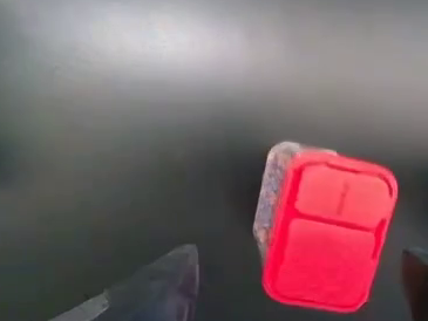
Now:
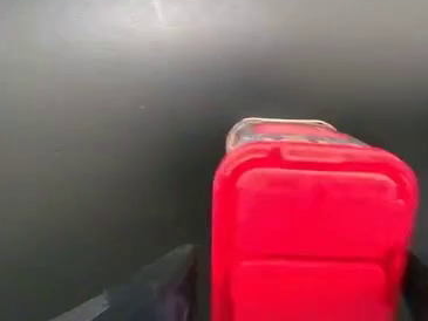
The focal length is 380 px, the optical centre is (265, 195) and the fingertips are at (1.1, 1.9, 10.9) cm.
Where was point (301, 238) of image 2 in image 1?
[331, 213]
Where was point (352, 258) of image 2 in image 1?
[358, 229]
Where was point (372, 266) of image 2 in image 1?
[369, 233]
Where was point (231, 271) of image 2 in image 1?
[289, 223]
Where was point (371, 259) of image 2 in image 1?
[369, 228]
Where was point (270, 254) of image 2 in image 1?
[312, 220]
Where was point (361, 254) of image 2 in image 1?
[364, 224]
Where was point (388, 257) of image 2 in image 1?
[378, 228]
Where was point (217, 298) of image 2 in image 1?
[275, 241]
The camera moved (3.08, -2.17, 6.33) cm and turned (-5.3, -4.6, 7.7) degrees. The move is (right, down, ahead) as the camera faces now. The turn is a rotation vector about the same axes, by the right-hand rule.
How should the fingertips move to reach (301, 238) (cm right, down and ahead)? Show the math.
In image 1: (331, 213)
Lens distortion: small
Without the rotation = (331, 213) rotated by (5.3, 4.6, -7.7) degrees = (362, 167)
Shift in y = 167 − 238 = -71 px
Pixels from centre = 167 − 195 = -28 px
Depth = (focal length × move down − pixels from centre × move ahead) ÷ shift = (380 × (-2.17) − (-28) × 6.33) ÷ (-71) = (-824.6 − (-177.24)) ÷ (-71) = -647.36 ÷ (-71) = 9.1 cm
Right of the camera = (x − centre x) × depth ÷ focal length = (301 − 265) × 9.1 ÷ 380 = 0.9 cm
Down from the camera = (y − centre y) × depth ÷ focal length = (238 − 195) × 9.1 ÷ 380 = 1.0 cm
From the fingertips = (right, down, depth) − fingertips = (0.9, 1.0, 9.1) − (1.1, 1.9, 10.9) = (-0.2, -0.9, -1.8) cm
If I closed now, would that point be between the fingertips? maybe
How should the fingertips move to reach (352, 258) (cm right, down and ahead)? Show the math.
In image 1: (358, 229)
Lens distortion: small
Without the rotation = (358, 229) rotated by (5.3, 4.6, -7.7) degrees = (392, 179)
Shift in y = 179 − 258 = -79 px
Pixels from centre = 179 − 195 = -16 px
Depth = (focal length × move down − pixels from centre × move ahead) ÷ shift = (380 × (-2.17) − (-16) × 6.33) ÷ (-79) = (-824.6 − (-101.28)) ÷ (-79) = -723.32 ÷ (-79) = 9.2 cm
Right of the camera = (x − centre x) × depth ÷ focal length = (352 − 265) × 9.2 ÷ 380 = 2.1 cm
Down from the camera = (y − centre y) × depth ÷ focal length = (258 − 195) × 9.2 ÷ 380 = 1.5 cm
From the fingertips = (right, down, depth) − fingertips = (2.1, 1.5, 9.2) − (1.1, 1.9, 10.9) = (1.0, -0.4, -1.7) cm
If I closed now, would that point be between the fingertips? yes
